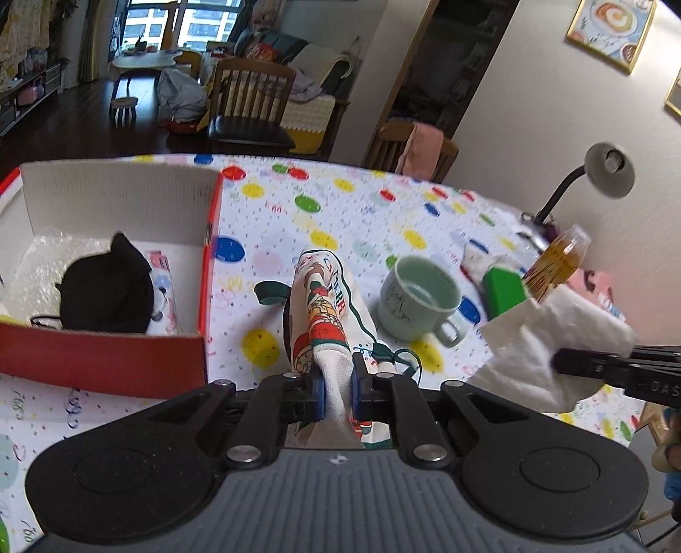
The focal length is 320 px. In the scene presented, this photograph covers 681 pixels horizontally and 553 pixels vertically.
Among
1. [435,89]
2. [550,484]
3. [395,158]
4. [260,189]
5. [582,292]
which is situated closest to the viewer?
[550,484]

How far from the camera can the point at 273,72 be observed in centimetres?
144.1

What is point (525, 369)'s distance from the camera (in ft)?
0.67

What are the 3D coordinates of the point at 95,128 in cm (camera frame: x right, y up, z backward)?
(-205.2, 132.2, -188.1)

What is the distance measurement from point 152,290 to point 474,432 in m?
0.26

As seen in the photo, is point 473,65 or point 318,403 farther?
point 473,65

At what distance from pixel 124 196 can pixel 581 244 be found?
2.134 ft

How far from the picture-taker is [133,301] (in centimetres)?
22.3

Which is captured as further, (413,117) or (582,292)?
(413,117)

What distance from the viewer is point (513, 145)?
3.288 feet

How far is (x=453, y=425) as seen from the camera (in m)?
0.08

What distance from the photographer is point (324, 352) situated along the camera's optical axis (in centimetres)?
13.1

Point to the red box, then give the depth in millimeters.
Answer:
(107, 362), 175 millimeters

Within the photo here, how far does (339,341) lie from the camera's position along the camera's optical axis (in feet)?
0.45

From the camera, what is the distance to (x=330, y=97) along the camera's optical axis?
1763mm

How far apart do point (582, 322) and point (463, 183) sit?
1212 mm

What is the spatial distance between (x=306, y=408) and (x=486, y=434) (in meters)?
0.06

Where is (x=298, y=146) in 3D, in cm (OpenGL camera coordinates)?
(-25.4, 89.3, -192.7)
